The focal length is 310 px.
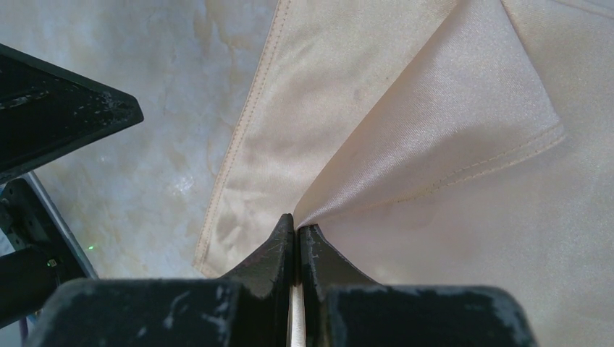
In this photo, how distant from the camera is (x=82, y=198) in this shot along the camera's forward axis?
11.53 inches

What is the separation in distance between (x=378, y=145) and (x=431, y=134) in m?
0.03

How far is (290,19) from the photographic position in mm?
179

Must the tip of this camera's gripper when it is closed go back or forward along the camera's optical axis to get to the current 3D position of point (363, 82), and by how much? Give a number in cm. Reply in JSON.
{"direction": "forward", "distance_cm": 2.0}

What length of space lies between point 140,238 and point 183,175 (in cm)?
8.3

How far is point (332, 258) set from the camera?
0.09 meters

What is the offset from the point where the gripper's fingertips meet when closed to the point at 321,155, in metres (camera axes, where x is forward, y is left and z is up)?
(0.038, -0.012, 0.033)

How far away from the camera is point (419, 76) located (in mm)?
155

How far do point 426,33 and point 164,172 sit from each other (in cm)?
20.4

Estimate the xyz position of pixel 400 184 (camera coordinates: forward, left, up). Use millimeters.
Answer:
(163, -48, -5)

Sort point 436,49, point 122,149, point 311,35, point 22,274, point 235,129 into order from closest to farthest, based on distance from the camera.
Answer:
1. point 436,49
2. point 311,35
3. point 235,129
4. point 122,149
5. point 22,274

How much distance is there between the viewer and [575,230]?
0.14 m

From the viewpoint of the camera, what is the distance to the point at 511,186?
0.15 meters

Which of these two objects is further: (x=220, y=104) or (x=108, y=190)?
(x=108, y=190)

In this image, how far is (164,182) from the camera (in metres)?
0.24

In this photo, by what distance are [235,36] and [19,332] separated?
44.8cm

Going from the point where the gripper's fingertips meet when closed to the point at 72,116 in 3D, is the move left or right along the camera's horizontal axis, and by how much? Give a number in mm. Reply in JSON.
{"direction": "left", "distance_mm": 93}

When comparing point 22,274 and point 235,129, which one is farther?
point 22,274

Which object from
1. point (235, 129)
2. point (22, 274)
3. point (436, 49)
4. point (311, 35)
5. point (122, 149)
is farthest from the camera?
point (22, 274)

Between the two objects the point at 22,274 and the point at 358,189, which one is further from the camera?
the point at 22,274

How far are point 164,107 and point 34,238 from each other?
0.23 meters

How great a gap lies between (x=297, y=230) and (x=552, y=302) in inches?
5.39

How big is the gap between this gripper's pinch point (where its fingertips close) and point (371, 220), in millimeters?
50

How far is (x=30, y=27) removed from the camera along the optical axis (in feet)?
0.90

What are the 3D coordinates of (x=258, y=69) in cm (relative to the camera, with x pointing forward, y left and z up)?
(19.3, 3.0, 6.6)

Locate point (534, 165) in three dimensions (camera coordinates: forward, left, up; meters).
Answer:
(0.145, -0.107, 0.005)

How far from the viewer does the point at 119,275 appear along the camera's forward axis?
0.29 m
